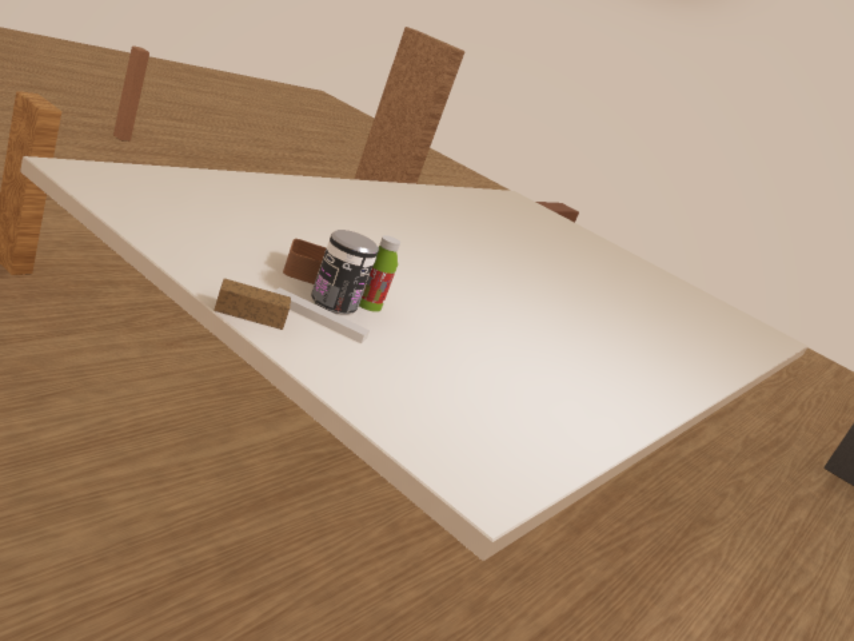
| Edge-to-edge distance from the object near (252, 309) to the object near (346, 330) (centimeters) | 3.4 |
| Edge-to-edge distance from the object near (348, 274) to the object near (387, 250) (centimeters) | 0.7 |
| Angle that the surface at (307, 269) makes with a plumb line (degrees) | 0 |
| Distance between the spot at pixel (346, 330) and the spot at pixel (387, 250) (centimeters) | 15.9 |
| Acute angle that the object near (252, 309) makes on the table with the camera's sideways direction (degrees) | 6 |
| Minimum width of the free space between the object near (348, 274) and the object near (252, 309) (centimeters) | 8.6 |
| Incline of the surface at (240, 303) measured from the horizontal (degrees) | 90 |
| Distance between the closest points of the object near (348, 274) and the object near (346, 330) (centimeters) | 2.6 |
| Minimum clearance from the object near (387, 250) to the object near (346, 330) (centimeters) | 9.6 |
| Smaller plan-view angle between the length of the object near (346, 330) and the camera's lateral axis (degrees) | 17 |
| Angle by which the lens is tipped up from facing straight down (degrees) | 69 |
